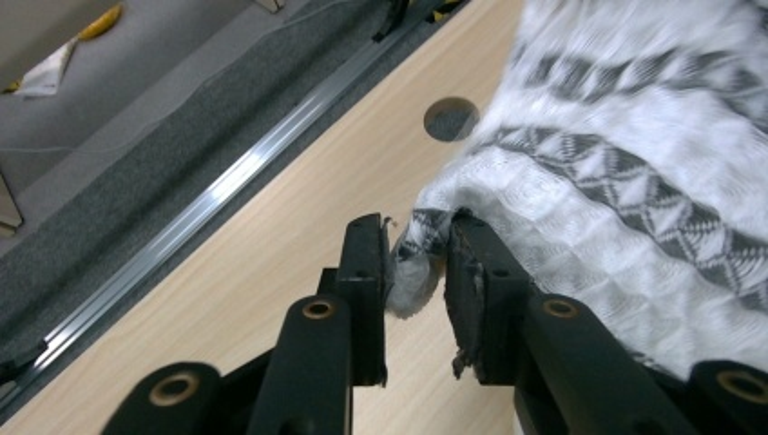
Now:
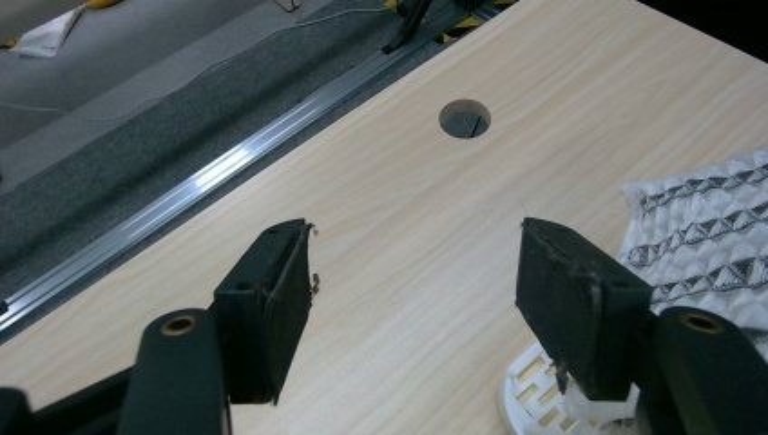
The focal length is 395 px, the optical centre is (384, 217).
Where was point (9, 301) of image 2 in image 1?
[48, 338]
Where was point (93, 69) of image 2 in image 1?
[93, 101]
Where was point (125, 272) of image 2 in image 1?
[122, 328]
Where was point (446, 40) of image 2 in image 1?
[437, 18]
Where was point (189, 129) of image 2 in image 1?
[192, 148]
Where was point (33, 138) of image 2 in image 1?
[48, 178]
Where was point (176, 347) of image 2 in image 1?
on the gripper
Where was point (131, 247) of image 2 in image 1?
[152, 273]
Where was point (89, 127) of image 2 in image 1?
[98, 159]
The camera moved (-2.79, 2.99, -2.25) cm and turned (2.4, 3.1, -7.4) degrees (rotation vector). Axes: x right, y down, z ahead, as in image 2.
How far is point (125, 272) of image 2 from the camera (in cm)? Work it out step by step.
Same point in image 1: (122, 328)
Lens distortion: small
Corrected for the turn = (122, 328) rotated by (-2.4, -3.1, 7.4) degrees = (73, 313)
Shift in x = 73 - 125 = -52 px
Pixels from centre = 73 - 384 = -311 px
Depth = (focal length · move right - pixels from centre · move ahead) / shift = (395 · (-2.79) - (-311) · (-2.25)) / (-52) = (-1102.05 - 699.75) / (-52) = -1801.8 / (-52) = 34.6 cm
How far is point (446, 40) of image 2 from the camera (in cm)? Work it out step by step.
Same point in image 1: (437, 18)
Lens distortion: small
Corrected for the turn = (437, 18) rotated by (-2.4, -3.1, 7.4) degrees = (438, 46)
Shift in x = 438 - 446 = -8 px, too small to triangulate
Depth by eye ≈ 132.1 cm
